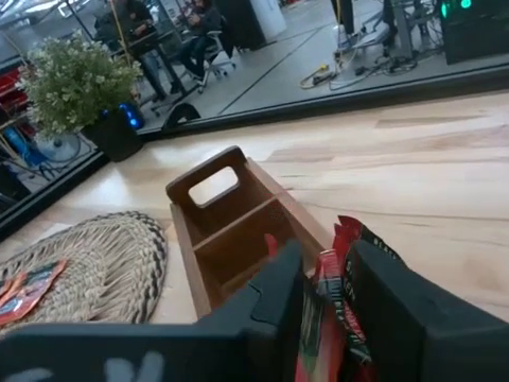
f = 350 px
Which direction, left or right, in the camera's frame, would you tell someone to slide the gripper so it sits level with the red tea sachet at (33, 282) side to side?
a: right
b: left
b

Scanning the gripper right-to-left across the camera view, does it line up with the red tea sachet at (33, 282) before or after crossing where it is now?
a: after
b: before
a

